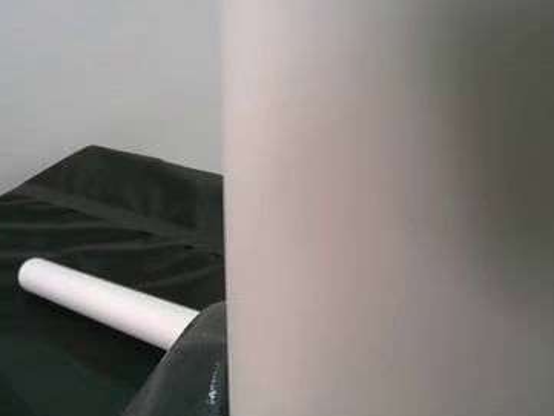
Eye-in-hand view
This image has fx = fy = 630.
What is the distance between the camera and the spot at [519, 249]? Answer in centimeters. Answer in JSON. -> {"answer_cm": 4.9}
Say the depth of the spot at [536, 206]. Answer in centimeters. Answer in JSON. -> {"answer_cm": 4.7}
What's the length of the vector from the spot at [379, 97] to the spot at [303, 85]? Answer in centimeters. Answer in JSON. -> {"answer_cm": 0.7}
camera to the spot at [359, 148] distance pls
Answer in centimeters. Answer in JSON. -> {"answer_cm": 4.9}
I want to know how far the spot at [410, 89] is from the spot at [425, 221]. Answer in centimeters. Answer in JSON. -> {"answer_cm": 1.0}
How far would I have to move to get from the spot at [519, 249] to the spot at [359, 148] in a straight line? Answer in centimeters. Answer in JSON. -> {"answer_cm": 1.5}
